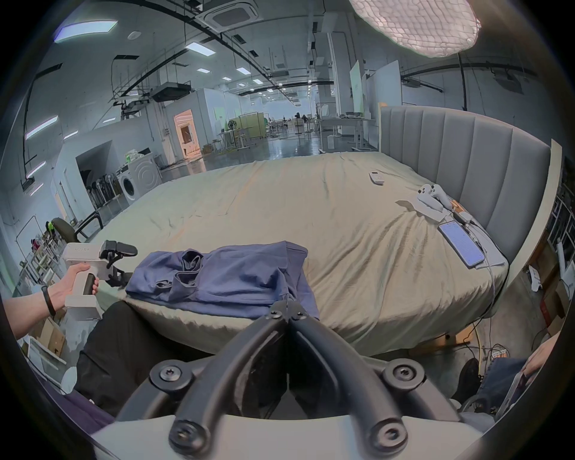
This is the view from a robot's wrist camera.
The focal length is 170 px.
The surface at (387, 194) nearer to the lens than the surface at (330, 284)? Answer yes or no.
No.

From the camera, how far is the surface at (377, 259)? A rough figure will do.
About 32 centimeters.

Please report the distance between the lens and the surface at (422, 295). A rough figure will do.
About 23 centimeters.

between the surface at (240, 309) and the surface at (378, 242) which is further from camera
The surface at (378, 242).

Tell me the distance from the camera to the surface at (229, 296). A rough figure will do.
About 28 centimeters.

